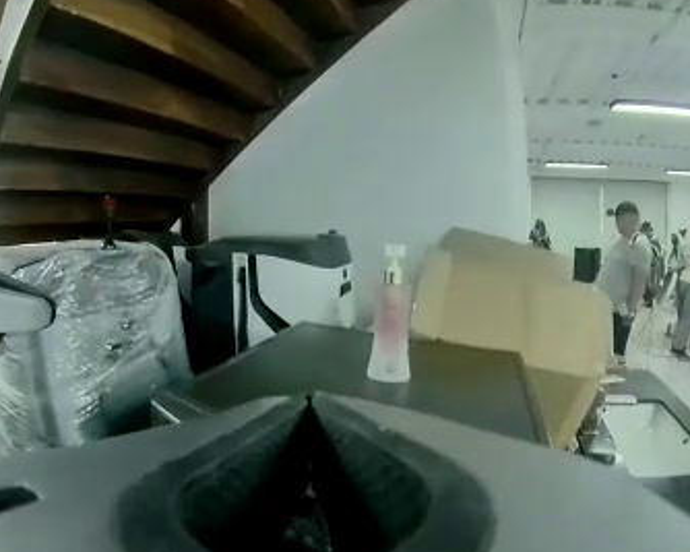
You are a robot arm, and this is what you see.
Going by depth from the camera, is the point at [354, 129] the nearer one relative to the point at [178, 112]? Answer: No
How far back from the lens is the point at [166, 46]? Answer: 0.804 metres
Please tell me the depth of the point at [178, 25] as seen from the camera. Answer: 0.818 metres
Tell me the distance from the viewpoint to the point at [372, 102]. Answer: 1.368 metres
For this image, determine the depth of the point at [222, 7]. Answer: 0.798 metres
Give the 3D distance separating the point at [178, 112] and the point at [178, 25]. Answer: 0.400 metres
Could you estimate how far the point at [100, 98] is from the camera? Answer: 0.811 metres
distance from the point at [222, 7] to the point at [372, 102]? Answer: 0.804 metres
